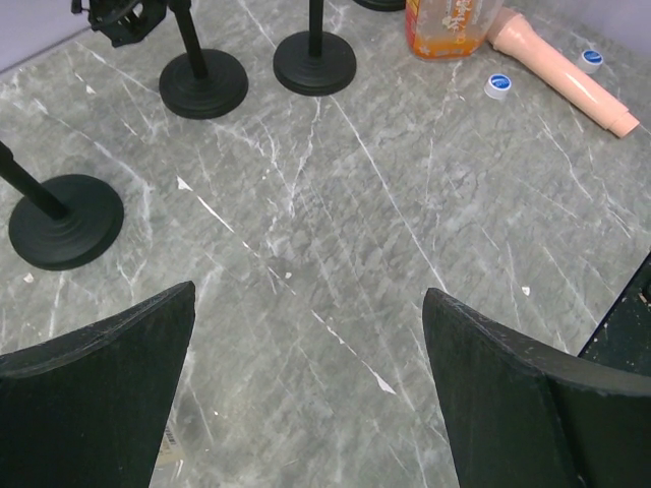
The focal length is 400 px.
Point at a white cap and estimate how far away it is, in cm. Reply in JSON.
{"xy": [498, 85], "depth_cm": 51.1}
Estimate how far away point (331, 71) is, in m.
0.51
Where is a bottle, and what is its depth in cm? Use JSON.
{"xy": [444, 29], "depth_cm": 49.4}
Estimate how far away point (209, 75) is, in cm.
49.1
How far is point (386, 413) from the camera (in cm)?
35.3
